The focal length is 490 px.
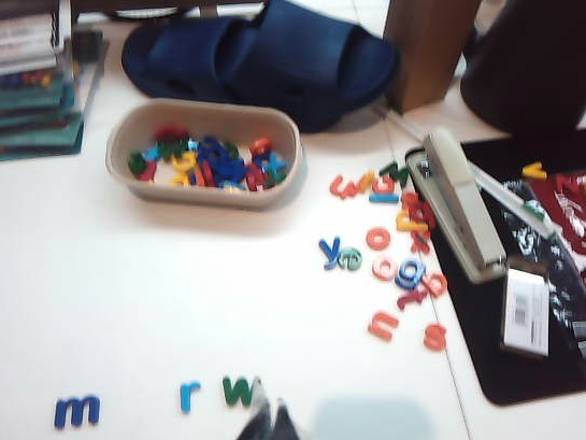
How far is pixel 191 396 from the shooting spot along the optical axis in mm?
416

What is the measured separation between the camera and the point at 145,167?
0.529 meters

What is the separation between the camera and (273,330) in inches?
17.53

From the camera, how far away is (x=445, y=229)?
0.487 metres

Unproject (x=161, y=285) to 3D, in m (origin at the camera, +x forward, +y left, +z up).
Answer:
(0.470, 0.124, -0.062)

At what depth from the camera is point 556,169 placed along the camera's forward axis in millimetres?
533

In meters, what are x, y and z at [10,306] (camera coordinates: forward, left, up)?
(0.462, 0.258, -0.079)

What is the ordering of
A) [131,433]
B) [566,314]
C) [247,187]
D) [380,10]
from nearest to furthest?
[131,433] → [566,314] → [247,187] → [380,10]

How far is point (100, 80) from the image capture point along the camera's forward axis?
616mm

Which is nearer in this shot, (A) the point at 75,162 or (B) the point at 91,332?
(B) the point at 91,332

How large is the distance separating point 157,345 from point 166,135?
0.765 ft

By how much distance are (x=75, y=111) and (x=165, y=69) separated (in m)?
0.111

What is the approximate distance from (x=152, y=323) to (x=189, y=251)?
0.256 feet

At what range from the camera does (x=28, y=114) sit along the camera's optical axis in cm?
54.8

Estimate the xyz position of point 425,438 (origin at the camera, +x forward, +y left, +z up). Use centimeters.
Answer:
(39.5, -10.8, -17.9)

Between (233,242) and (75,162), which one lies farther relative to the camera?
(75,162)

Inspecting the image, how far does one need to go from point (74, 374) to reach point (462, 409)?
331mm

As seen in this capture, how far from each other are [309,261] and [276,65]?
0.662 ft

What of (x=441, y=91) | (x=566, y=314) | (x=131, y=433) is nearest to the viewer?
(x=131, y=433)

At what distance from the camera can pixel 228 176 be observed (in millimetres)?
519

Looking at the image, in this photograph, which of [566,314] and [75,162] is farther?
[75,162]

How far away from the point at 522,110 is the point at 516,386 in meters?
0.304

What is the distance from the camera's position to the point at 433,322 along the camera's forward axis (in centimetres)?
44.7
